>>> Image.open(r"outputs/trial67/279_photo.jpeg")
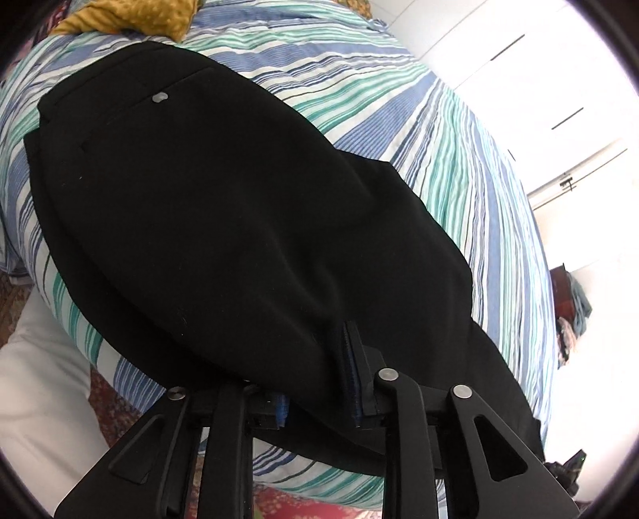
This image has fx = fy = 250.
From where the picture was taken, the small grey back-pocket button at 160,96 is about 11.5 centimetres away.
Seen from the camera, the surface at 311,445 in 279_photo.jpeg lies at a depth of 11.4 centimetres.
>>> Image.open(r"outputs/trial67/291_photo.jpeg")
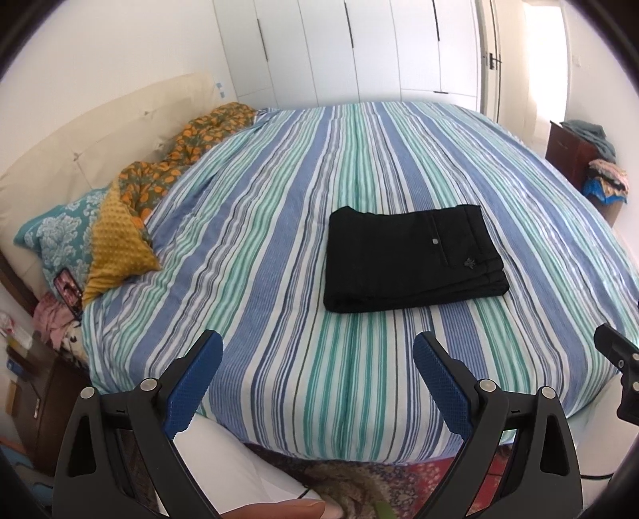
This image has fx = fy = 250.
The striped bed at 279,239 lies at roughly 52.2 centimetres from the camera.
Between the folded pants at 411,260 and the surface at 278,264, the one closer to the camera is the folded pants at 411,260.
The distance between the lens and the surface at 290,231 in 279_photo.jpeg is 14.7 centimetres.
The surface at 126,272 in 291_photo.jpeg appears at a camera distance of 48.3 centimetres.
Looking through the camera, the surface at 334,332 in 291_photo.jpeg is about 33.9 centimetres away.
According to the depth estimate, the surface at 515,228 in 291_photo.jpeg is 42.0 centimetres from the camera.
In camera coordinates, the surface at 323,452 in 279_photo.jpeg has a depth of 11.5 centimetres.
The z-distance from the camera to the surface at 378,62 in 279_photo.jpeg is 47.8 centimetres.
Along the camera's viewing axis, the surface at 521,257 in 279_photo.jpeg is 48.6 centimetres out.
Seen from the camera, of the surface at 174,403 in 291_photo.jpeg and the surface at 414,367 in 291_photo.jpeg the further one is the surface at 414,367 in 291_photo.jpeg.
